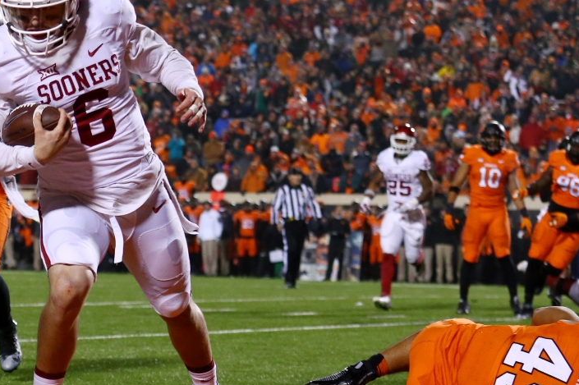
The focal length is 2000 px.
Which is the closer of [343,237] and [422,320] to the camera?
[422,320]

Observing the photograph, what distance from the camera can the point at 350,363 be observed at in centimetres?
1211

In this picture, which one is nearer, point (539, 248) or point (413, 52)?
point (539, 248)

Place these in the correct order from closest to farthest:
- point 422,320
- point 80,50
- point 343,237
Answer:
1. point 80,50
2. point 422,320
3. point 343,237

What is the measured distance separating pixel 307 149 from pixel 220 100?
16.7ft

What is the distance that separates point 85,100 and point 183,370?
191 inches

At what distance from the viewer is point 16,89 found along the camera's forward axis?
6698mm

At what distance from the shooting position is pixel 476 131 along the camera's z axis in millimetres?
32396

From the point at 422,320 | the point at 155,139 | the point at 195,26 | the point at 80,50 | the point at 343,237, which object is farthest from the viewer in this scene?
the point at 195,26

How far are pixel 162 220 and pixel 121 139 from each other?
0.34 metres

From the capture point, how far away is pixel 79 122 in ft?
22.3

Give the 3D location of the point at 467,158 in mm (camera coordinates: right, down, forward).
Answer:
(1795, -347, 20165)

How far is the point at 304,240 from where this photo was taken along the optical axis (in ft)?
92.3

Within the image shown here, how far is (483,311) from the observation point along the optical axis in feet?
64.0

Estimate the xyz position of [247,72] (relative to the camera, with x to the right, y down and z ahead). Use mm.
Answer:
(-845, -2419, 40422)

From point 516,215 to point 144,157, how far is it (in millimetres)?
21789

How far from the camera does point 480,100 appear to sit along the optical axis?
34428 millimetres

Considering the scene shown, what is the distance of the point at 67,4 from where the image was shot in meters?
6.57

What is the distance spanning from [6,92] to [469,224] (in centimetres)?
1357

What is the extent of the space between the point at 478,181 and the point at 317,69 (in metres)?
19.0

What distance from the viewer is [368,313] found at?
18867 mm

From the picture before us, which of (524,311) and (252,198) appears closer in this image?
(524,311)

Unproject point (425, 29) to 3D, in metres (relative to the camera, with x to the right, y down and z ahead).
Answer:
(2.64, -3.17, 38.84)
